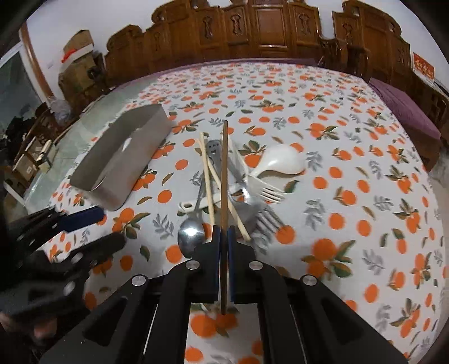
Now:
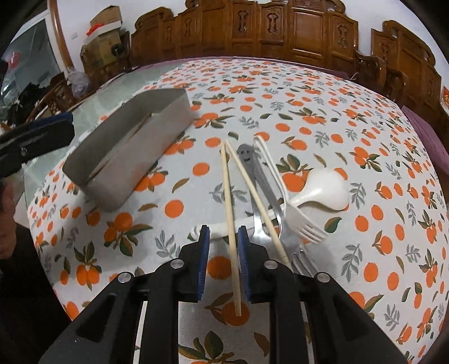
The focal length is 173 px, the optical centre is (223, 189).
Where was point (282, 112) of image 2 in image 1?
[244, 108]
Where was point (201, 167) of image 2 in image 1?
[181, 163]
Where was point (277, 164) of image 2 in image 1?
[240, 150]
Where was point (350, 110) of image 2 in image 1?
[309, 93]
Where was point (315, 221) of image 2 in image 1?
[274, 185]
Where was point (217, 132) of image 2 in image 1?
[191, 135]
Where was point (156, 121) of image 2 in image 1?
[141, 134]
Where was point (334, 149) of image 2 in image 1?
[291, 129]
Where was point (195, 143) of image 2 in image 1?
[175, 146]
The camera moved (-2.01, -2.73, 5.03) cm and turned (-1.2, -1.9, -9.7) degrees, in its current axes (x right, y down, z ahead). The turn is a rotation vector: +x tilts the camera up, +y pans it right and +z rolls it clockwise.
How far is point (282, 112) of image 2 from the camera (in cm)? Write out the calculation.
Same point in image 1: (244, 108)
Lens distortion: too large to triangulate
Depth: about 25.7 cm
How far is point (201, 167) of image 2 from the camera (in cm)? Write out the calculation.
Same point in image 1: (181, 163)
Lens distortion: small
Without the rotation = (181, 163) rotated by (1.2, 1.9, 9.7) degrees = (192, 153)
Disparity in y = 153 - 167 = -14 px
Pixels from centre = 153 - 189 = -36 px
Depth = (focal length * move down - pixels from centre * move ahead) / disparity = (173 * (-2.73) - (-36) * 5.03) / (-14) = (-472.29 - (-181.08)) / (-14) = -291.21 / (-14) = 20.8 cm
